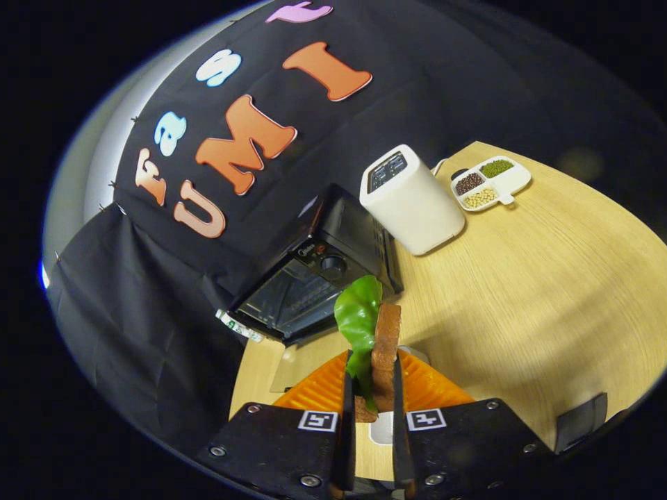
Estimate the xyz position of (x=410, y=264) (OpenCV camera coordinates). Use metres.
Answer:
(0.136, 0.030, 0.383)

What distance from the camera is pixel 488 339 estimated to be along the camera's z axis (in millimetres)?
203

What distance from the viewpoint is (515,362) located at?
156mm

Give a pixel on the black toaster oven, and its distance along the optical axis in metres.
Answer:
(328,243), 0.294 metres

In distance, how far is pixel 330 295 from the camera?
0.448 meters

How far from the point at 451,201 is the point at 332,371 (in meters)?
0.321

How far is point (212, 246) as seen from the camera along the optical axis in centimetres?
98.9

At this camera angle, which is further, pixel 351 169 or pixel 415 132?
pixel 351 169

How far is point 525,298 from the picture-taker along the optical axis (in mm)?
192

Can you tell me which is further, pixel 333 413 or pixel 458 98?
pixel 458 98

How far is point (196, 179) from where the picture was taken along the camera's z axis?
29.74 inches

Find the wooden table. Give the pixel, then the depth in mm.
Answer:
[543,292], 176 mm

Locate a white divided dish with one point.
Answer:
(490, 182)

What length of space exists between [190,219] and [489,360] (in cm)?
114.3

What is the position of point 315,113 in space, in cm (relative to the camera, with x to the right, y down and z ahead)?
(-7.3, -46.6, 56.4)

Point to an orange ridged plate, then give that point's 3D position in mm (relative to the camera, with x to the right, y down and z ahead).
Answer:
(429, 390), at (43, 77, 81)

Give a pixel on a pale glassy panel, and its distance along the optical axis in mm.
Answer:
(285, 364), 485 mm

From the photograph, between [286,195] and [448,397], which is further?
[286,195]

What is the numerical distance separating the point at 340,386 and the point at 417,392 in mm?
39

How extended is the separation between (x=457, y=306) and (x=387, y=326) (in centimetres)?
19.2

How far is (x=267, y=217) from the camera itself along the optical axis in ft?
2.754

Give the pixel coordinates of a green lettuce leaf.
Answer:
[357, 313]

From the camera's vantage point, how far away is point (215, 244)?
979 mm
